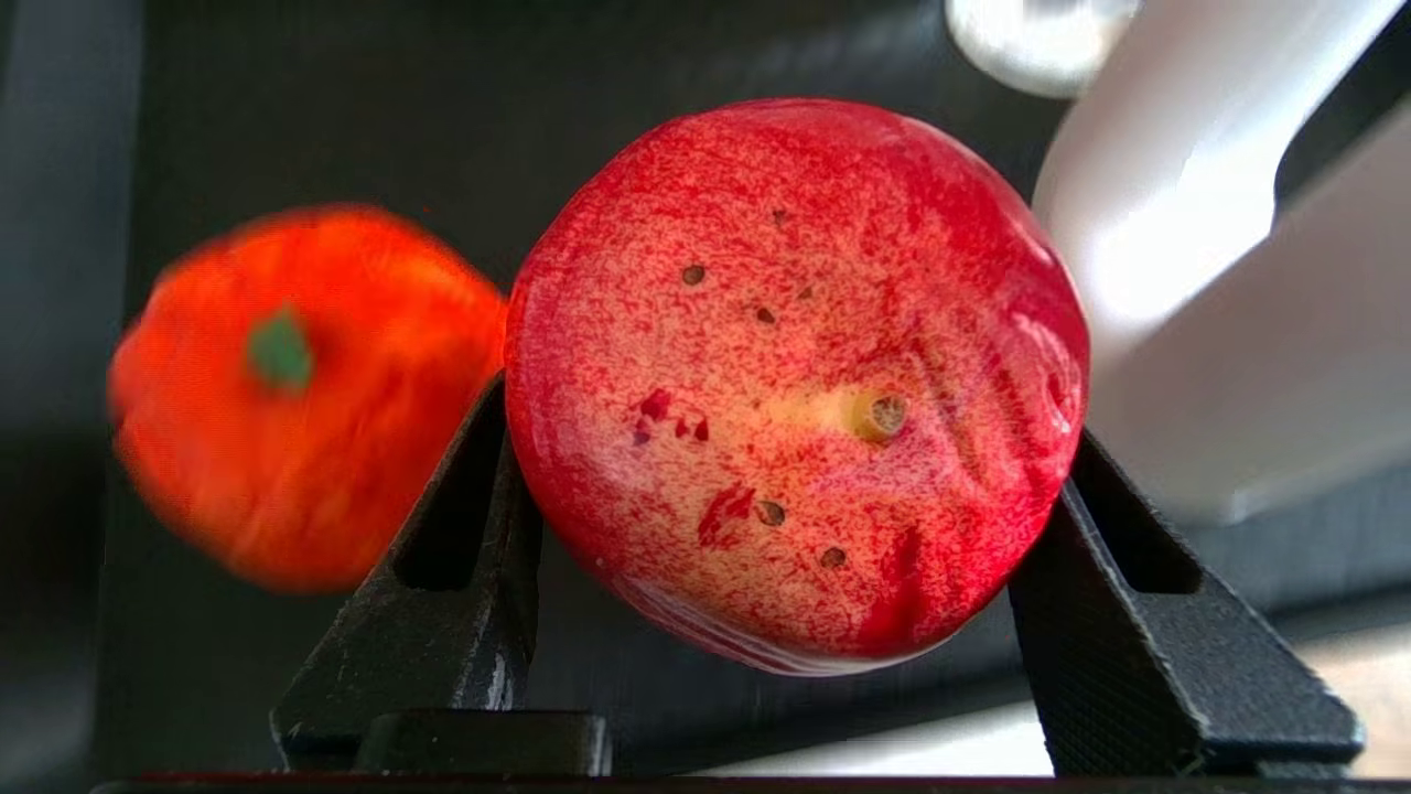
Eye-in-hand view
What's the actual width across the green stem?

0.012 m

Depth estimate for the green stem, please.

0.140 m

